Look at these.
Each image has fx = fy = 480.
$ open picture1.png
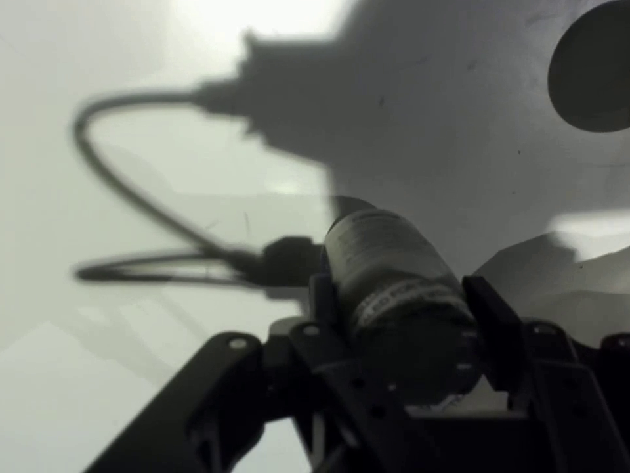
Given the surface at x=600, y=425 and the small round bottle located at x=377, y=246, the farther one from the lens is the small round bottle located at x=377, y=246.
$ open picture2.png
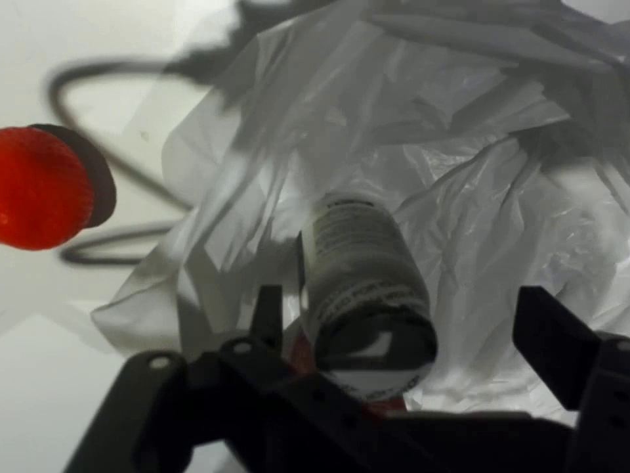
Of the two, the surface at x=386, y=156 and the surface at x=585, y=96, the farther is the surface at x=386, y=156.
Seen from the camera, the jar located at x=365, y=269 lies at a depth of 15.7 centimeters.
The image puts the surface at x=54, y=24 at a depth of 17.9 centimeters.
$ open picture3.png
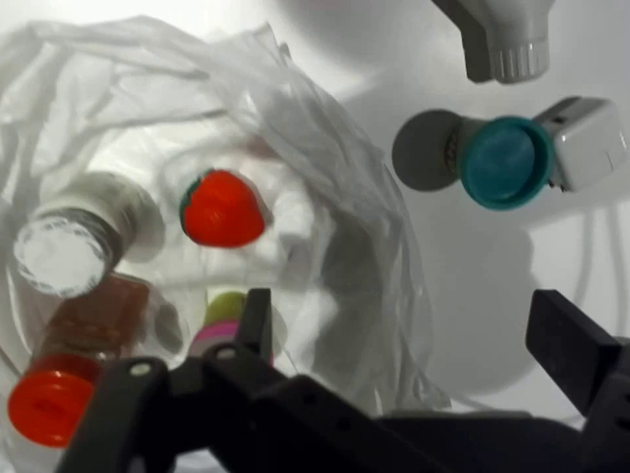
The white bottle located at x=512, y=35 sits 26.1 centimeters from the camera.
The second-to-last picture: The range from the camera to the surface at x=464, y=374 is 25.9 centimeters.
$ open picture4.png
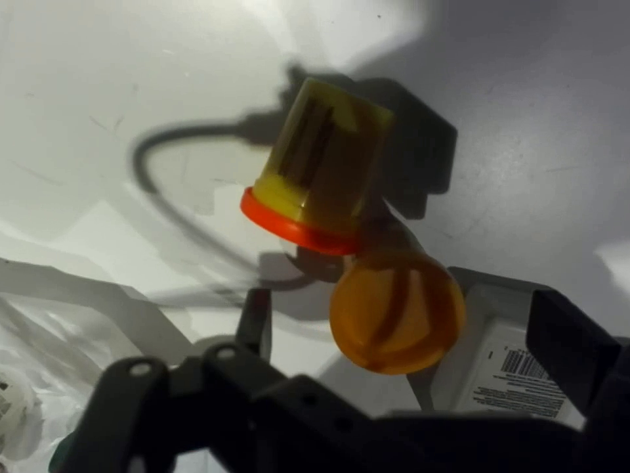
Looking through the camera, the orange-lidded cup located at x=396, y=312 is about 18.7 centimeters away.
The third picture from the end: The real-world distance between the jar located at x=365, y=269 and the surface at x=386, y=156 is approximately 5.8 centimeters.
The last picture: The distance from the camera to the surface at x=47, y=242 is 23.7 centimeters.
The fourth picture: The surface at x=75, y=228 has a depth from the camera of 23.3 centimeters.
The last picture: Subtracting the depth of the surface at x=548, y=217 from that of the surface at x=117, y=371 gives -12.2 centimeters.
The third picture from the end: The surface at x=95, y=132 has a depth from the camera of 19.9 centimeters.
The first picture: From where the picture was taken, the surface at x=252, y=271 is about 24.4 centimeters away.
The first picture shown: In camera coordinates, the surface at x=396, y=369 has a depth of 13.5 centimeters.
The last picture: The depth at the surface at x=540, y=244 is 23.2 centimeters.
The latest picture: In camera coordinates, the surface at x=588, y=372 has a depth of 12.8 centimeters.
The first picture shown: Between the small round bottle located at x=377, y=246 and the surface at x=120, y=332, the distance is 16.5 centimeters.
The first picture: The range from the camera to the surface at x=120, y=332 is 25.9 centimeters.
